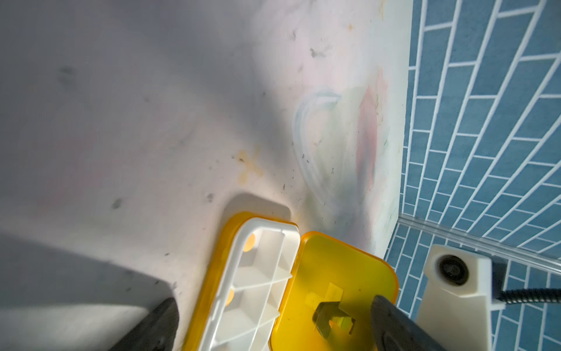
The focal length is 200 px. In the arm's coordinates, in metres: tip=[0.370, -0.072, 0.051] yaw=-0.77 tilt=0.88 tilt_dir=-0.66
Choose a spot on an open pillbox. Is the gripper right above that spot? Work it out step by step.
Open pillbox: at (255, 285)
Where the gripper would land: (238, 272)
Gap right in the image ≈ 0.007 m
Gap up in the image ≈ -0.011 m
Image right, in the arm's axes = (cos(yaw), sin(yaw)) = (cos(-0.77), sin(-0.77)) = (0.718, -0.696)
Image up, in the arm's axes = (-sin(yaw), cos(yaw)) = (0.696, 0.718)
Move = gap right × image right + gap up × image up = 0.007 × (0.718, -0.696) + (-0.011) × (0.696, 0.718) = (-0.003, -0.013) m
Target = tip + move = (0.370, -0.072) + (-0.003, -0.013) = (0.367, -0.085) m
Length of the move = √((-0.003)² + (-0.013)²) = 0.013 m
Lined up (within 0.02 m)? 0.013 < 0.02, so yes
